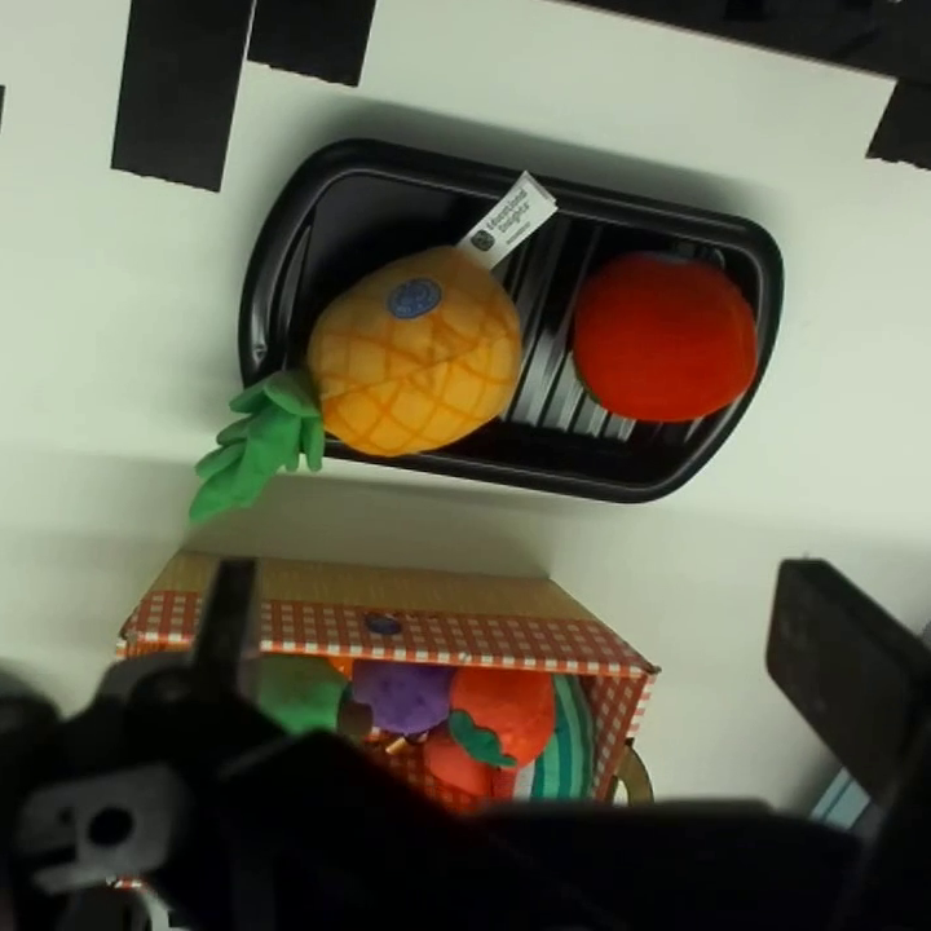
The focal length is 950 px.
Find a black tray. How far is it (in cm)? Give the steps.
Position in the image: (378, 202)
Edges: (535, 489), (586, 186)
Apparent size = √((586 - 535)² + (489 - 186)²) = 307 px
True size ≈ 15.4 cm
Distance from the camera = focal length × true size / apparent size = 950 × 15.4 / 307 = 47.7 cm
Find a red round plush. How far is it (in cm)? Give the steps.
Position in the image: (665, 353)
Edges: (573, 337), (755, 337)
Apparent size = 755 - 573 = 182 px
True size ≈ 7.7 cm
Distance from the camera = focal length × true size / apparent size = 950 × 7.7 / 182 = 40.2 cm
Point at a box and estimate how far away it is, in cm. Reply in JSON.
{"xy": [411, 616], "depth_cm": 49.1}
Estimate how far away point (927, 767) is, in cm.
9.2
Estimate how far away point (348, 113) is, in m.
0.426
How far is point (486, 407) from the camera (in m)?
0.425
